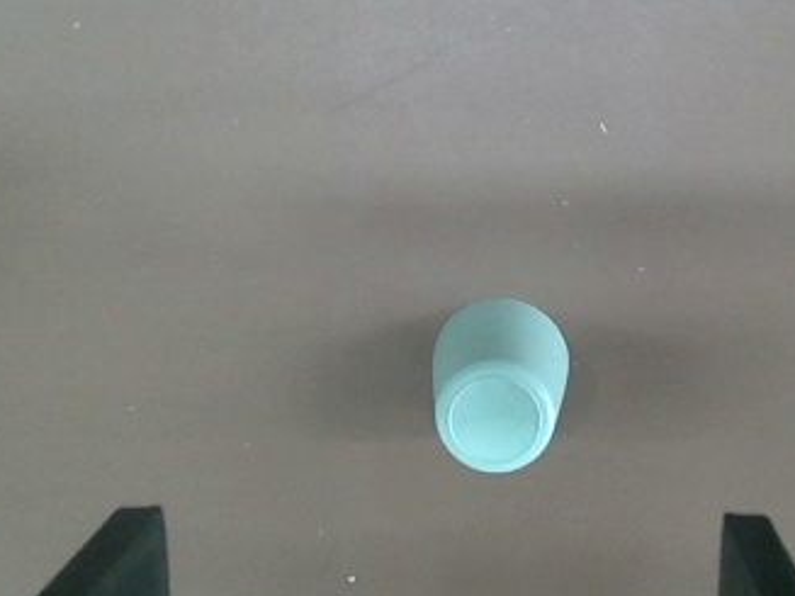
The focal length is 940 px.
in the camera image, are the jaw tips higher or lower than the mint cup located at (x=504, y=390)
lower
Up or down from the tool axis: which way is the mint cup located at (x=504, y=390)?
down
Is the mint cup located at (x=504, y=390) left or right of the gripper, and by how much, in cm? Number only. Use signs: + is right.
0.8
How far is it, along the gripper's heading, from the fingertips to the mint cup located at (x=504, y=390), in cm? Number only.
26.5
